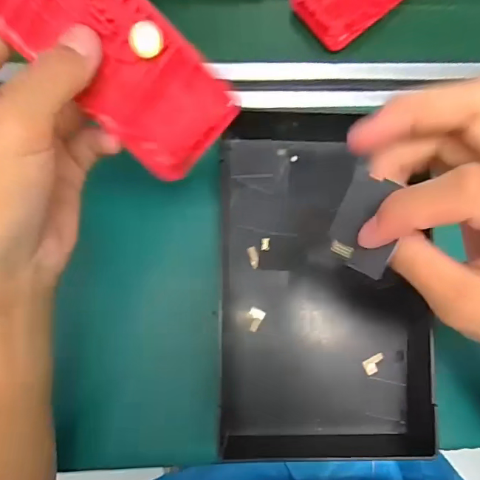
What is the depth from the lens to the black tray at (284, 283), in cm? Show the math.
Opposite edges: (327, 114), (327, 459)
True size parallel to the image plane ~ 28.9 cm
Size in pixels = 459 - 114 = 345 px
Focal length ~ 420 px
Depth = focal length * true size / size in pixels = 420 * 28.9 / 345 = 35.2 cm
